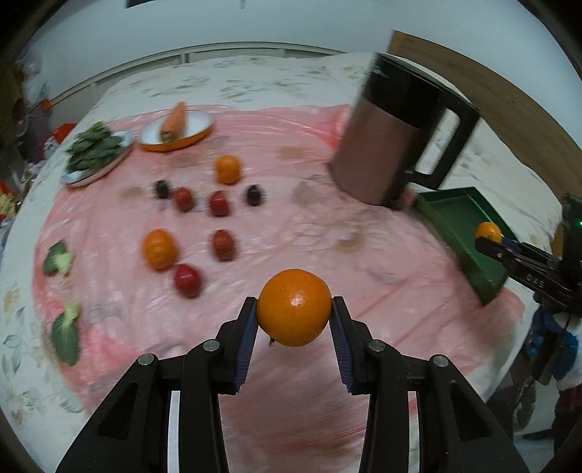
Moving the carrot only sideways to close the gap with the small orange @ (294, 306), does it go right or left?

right

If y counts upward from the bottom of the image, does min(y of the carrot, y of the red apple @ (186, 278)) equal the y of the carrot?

no

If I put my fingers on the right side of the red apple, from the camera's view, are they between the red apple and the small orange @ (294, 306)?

yes

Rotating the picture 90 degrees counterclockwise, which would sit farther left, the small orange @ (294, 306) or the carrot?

the carrot

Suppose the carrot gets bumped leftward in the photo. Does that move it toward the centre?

no

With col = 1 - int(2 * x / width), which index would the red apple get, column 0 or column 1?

column 1

